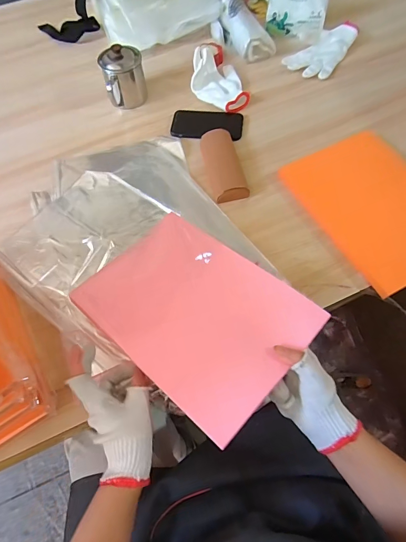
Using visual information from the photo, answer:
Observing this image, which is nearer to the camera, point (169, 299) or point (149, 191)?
point (169, 299)

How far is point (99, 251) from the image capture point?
0.55 m

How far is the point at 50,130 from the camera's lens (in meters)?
0.75

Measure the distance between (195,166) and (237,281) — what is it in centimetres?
30.2

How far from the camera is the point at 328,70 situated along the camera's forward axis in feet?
2.71

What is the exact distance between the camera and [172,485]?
0.45 metres

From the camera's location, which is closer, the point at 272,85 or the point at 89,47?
the point at 272,85

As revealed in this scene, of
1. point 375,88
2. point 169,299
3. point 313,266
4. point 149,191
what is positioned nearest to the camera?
point 169,299

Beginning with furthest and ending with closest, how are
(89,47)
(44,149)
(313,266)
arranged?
1. (89,47)
2. (44,149)
3. (313,266)

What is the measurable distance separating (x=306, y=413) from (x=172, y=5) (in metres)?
0.97

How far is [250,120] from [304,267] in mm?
368

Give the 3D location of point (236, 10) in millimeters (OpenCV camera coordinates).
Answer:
(85, -659, 847)

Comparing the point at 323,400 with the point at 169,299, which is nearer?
the point at 323,400

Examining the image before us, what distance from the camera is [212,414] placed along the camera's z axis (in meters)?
0.43

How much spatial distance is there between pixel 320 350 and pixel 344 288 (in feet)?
2.39

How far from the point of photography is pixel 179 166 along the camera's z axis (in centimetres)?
66.7

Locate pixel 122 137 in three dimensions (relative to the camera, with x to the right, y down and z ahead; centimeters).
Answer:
(-17.4, -29.1, 72.6)

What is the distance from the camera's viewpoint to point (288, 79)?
0.80 meters

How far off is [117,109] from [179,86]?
0.525 ft

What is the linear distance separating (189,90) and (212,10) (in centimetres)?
28.1

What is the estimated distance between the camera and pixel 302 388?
15.48 inches

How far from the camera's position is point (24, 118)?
769 millimetres

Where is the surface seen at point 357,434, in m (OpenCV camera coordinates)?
(0.174, 0.184, 0.376)
